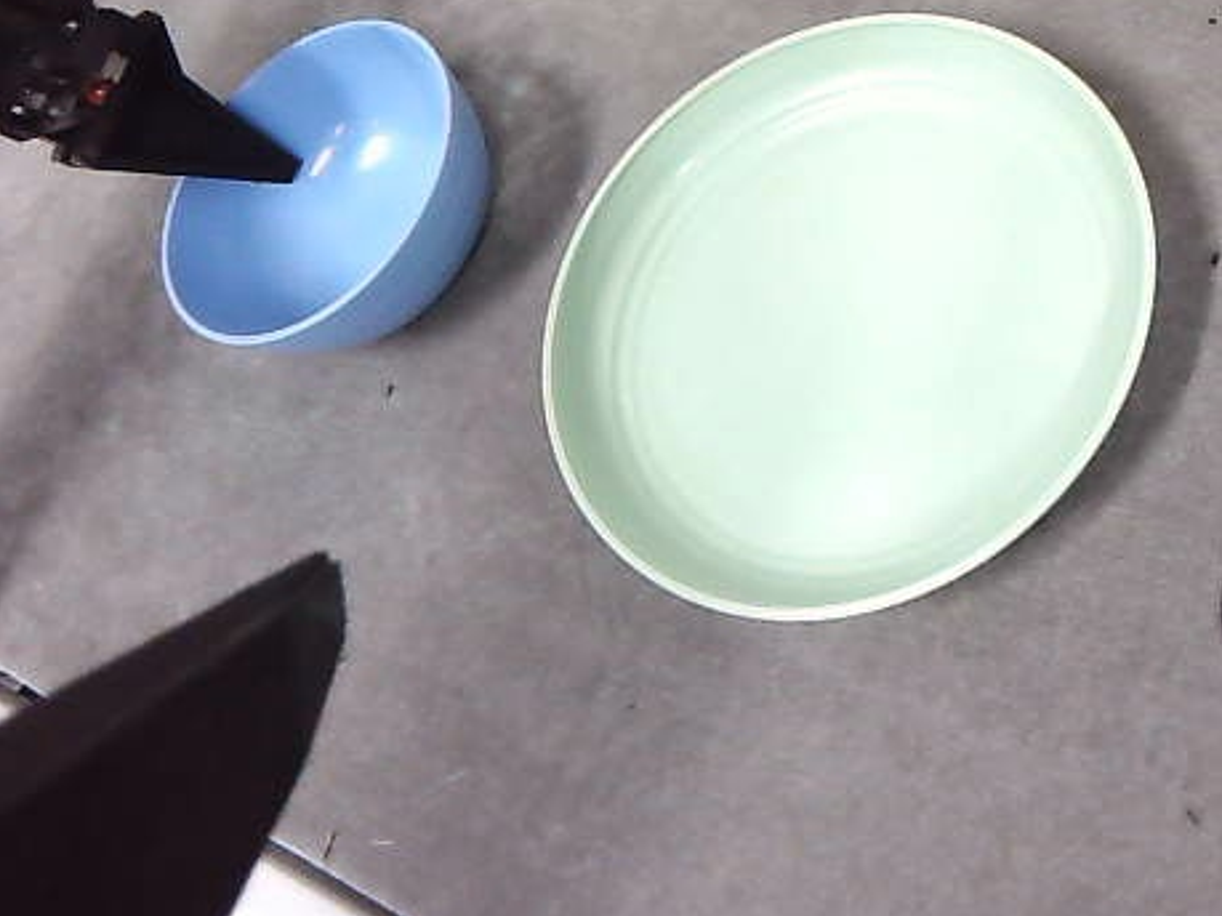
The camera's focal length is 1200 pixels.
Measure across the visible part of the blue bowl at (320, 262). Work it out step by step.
Physical span ≈ 12.9 cm
Edges: (241, 345), (432, 50)
Span in the image = sqrt((432 - 241)^2 + (345 - 50)^2) = 351 px
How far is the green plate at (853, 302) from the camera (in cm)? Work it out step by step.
Physical span ≈ 19.5 cm
Edges: (616, 549), (1083, 82)
Span in the image = sqrt((1083 - 616)^2 + (549 - 82)^2) = 660 px
Depth = focal length * physical span / span in the image = 1200 * 19.5 / 660 = 35.5 cm
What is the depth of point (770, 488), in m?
0.37
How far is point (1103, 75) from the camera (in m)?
0.39
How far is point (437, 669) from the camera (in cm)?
39.9
